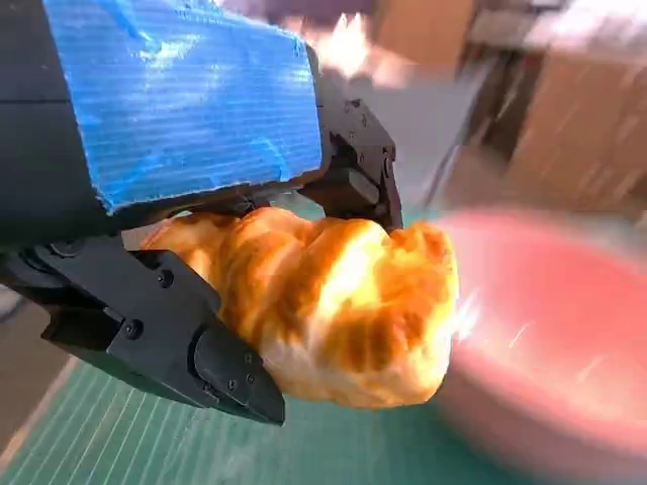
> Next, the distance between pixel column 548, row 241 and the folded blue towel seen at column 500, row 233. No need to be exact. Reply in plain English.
I'd need a view that shows the folded blue towel, and this one doesn't.
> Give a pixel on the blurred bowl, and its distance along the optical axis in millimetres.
column 567, row 332, 297 mm
